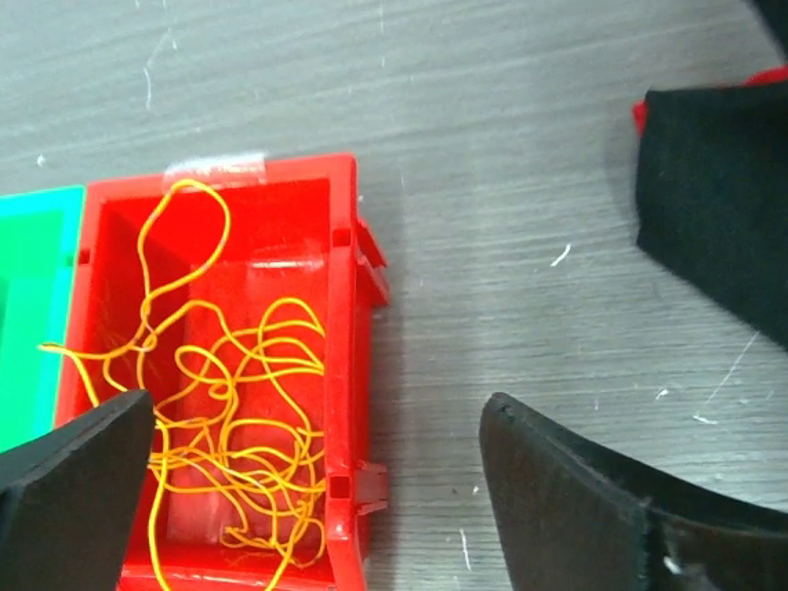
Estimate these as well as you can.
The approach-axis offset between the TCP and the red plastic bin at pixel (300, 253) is 5 inches.
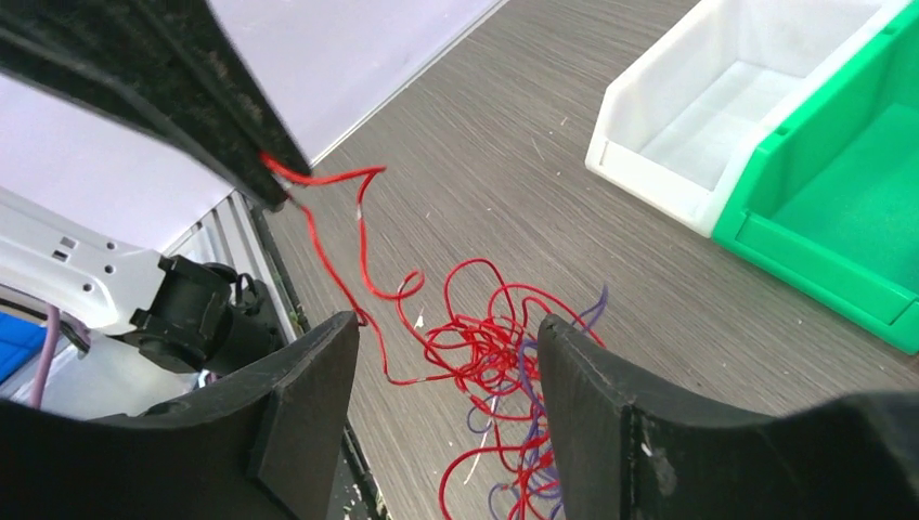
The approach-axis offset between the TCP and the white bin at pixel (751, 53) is 12 inches.
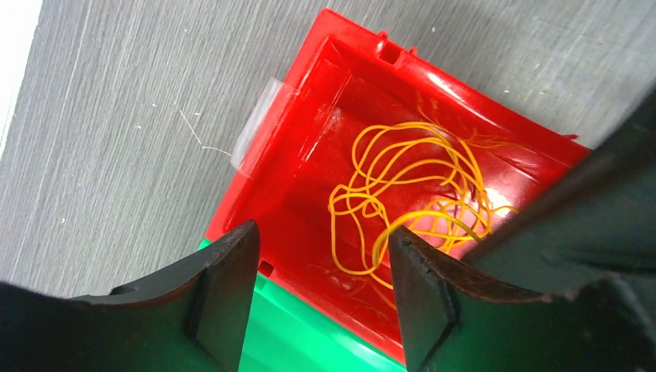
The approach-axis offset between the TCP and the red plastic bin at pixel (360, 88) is 4 inches.
